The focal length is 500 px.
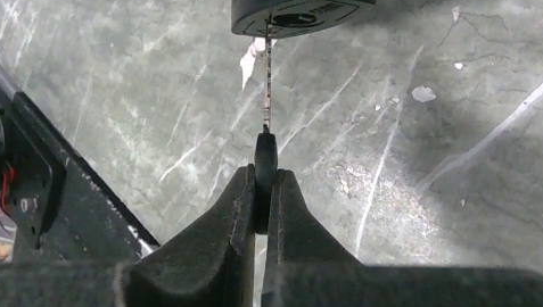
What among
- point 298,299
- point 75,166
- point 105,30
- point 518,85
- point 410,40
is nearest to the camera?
point 298,299

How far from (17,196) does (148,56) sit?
0.620ft

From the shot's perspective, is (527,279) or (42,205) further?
(42,205)

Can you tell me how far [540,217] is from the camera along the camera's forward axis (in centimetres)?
14.2

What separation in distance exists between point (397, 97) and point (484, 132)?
33mm

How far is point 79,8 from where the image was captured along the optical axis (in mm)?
339

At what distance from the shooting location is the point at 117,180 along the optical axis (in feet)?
1.004

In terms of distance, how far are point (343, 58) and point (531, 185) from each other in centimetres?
8.1

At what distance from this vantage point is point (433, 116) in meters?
0.164

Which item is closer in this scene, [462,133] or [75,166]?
[462,133]

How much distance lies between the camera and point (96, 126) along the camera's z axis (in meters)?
0.324

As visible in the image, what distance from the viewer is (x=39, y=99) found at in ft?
1.273

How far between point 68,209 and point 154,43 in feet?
0.479

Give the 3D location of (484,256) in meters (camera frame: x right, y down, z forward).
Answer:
(0.066, 0.032, 0.154)

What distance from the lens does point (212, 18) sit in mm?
241

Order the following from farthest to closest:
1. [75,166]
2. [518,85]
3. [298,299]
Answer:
[75,166] > [518,85] > [298,299]

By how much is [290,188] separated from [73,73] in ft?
0.895

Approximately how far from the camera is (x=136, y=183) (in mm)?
292

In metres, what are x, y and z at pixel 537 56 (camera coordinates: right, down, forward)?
(0.078, -0.029, 0.140)

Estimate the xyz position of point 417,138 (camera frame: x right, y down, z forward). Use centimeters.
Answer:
(5.0, -0.5, 16.8)

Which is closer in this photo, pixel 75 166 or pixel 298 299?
pixel 298 299

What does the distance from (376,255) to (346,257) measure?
0.102 metres

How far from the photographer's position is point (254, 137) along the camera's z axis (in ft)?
0.732
